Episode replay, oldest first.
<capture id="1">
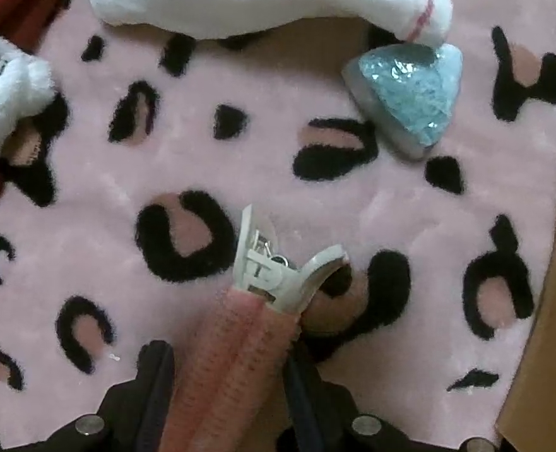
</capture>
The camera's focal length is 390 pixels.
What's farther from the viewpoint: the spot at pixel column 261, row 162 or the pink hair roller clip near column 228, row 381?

spot at pixel column 261, row 162

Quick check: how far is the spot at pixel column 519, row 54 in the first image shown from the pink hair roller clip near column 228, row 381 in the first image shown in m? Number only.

0.159

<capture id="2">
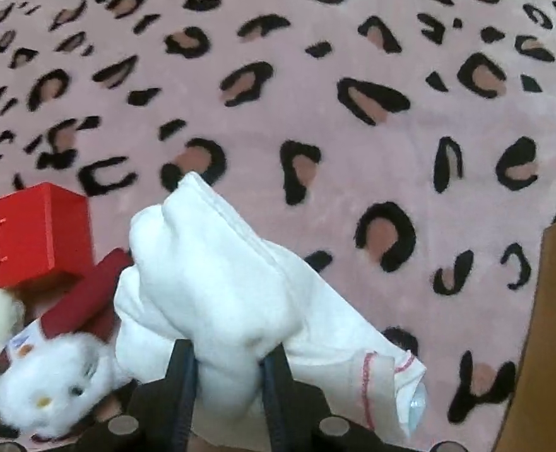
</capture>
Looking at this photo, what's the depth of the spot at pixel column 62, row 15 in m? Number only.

0.266

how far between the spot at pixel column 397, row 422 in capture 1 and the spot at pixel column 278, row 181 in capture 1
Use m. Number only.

0.094

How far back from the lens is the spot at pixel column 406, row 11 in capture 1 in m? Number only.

0.088

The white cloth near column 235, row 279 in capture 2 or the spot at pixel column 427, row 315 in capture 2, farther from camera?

spot at pixel column 427, row 315 in capture 2

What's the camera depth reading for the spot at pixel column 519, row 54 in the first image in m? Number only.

0.121

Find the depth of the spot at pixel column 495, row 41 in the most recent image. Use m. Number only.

0.223

